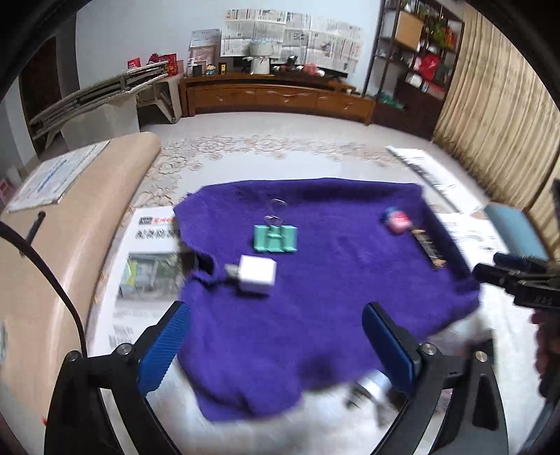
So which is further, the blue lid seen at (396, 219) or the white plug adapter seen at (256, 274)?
The blue lid
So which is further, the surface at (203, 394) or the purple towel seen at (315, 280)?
The purple towel seen at (315, 280)
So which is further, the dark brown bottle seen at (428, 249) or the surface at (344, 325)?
The dark brown bottle seen at (428, 249)
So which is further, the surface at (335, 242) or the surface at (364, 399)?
The surface at (335, 242)
